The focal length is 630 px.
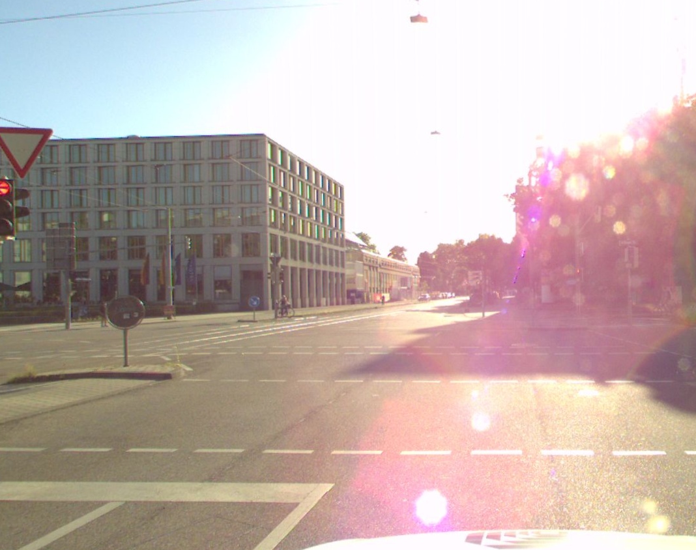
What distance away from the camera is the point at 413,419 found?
26.3 feet

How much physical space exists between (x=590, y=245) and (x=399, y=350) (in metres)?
28.6

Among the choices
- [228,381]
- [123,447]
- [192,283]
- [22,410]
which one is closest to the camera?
[123,447]

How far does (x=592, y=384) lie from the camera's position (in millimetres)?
10099

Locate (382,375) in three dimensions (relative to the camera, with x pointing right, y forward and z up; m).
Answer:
(0.76, 12.42, -1.92)

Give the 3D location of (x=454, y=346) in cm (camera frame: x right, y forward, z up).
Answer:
(318, 1828, -207)

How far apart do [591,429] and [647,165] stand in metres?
38.3

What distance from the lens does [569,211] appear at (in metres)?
43.2

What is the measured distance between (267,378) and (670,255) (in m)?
38.7

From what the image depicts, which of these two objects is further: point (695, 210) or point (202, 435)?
point (695, 210)

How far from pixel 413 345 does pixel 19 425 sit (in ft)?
38.7

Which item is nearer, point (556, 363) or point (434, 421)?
point (434, 421)

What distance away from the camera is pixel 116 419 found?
902 cm

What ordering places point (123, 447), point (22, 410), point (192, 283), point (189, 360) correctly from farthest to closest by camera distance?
point (192, 283), point (189, 360), point (22, 410), point (123, 447)

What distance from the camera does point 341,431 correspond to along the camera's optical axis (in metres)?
7.43

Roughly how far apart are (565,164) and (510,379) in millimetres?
39759

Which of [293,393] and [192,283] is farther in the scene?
[192,283]

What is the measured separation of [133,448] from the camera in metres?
7.14

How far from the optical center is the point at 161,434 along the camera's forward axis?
305 inches

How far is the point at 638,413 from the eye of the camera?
24.7 ft

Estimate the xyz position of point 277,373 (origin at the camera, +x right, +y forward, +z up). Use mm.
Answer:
(-1240, 13081, -1926)

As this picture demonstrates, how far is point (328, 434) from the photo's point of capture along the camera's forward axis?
7.36m

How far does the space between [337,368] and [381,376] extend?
1.79 meters
